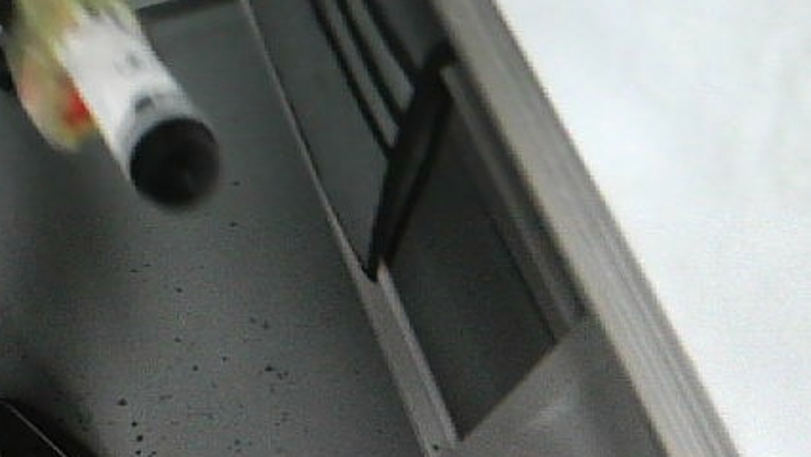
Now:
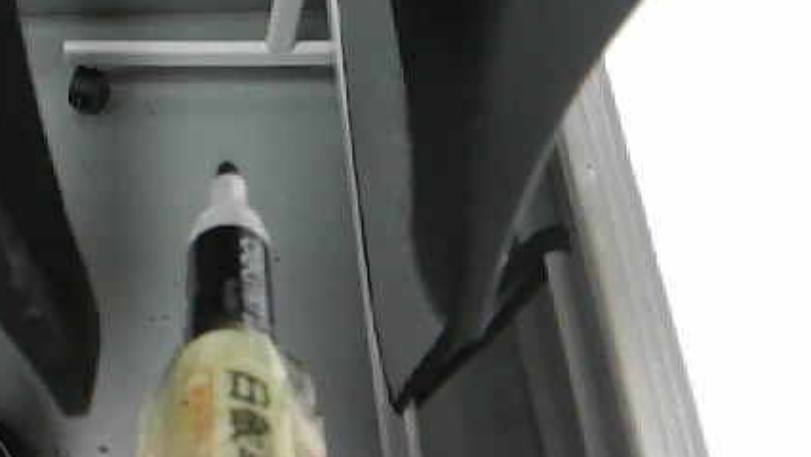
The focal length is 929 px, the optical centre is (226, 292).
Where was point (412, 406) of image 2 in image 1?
[383, 266]
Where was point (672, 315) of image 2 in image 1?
[532, 56]
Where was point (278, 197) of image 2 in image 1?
[222, 122]
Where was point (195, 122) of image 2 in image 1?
hidden
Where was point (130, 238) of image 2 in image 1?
[92, 200]
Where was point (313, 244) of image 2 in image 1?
[267, 158]
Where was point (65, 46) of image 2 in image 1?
out of view
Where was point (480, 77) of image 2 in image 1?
moved
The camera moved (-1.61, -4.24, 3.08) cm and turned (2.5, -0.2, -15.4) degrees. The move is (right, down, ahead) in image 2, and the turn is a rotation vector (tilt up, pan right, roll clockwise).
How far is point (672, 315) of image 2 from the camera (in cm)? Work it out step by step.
Match in image 1: (532, 56)
Lens distortion: small
Without the rotation = (532, 56) rotated by (-2.5, 0.2, 15.4) degrees = (579, 187)
Shift in y = 187 - 315 = -128 px
Pixels from centre = 187 - 292 = -105 px
Depth = (focal length * move down - pixels from centre * move ahead) / shift = (929 * (-4.24) - (-105) * 3.08) / (-128) = (-3938.96 - (-323.4)) / (-128) = -3615.56 / (-128) = 28.2 cm
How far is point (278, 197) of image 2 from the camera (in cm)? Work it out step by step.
Match in image 1: (222, 122)
Lens distortion: small
Without the rotation = (222, 122) rotated by (-2.5, 0.2, 15.4) degrees = (265, 169)
Shift in y = 169 - 197 = -28 px
Pixels from centre = 169 - 292 = -123 px
Depth = (focal length * move down - pixels from centre * move ahead) / shift = (929 * (-4.24) - (-123) * 3.08) / (-28) = (-3938.96 - (-378.84)) / (-28) = -3560.12 / (-28) = 127.1 cm
